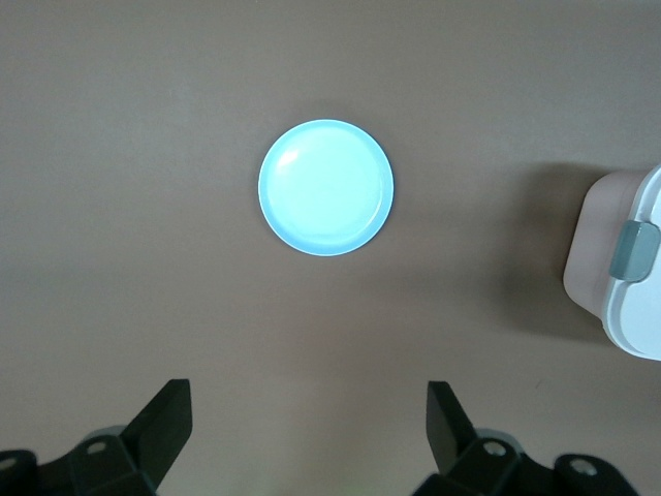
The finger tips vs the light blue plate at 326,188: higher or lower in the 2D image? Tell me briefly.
The finger tips are lower in the 2D image.
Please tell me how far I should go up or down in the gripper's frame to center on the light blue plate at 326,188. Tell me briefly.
It's 11.6 cm up.
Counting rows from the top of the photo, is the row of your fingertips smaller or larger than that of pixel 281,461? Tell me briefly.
The row number is smaller for the fingertips.
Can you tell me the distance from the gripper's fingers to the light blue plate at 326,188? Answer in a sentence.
The light blue plate at 326,188 lies roughly 42.8 cm from the fingertips.
